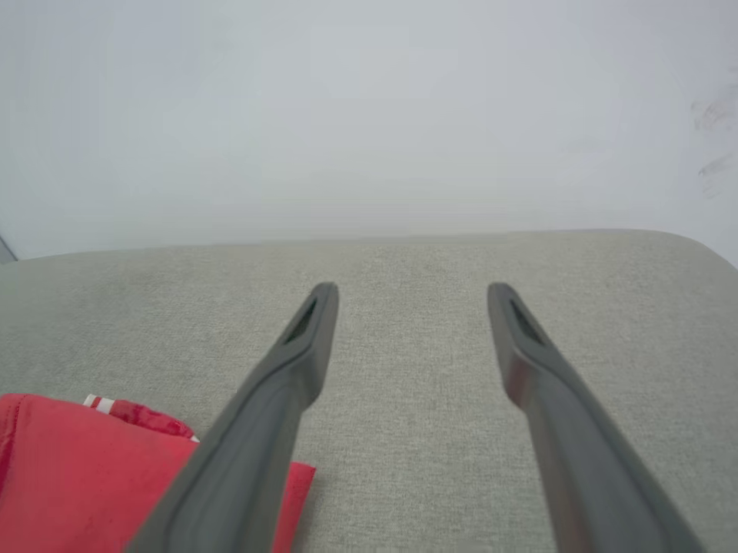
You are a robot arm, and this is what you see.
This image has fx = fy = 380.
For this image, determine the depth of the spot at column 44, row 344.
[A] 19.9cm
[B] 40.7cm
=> B
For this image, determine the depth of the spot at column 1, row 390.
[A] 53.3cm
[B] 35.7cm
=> B
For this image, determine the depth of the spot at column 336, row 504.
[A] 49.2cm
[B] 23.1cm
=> B
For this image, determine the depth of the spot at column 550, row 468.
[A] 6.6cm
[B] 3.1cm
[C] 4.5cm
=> A
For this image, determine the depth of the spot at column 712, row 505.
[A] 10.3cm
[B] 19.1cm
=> B
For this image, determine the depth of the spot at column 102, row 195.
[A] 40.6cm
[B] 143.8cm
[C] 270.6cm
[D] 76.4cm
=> D
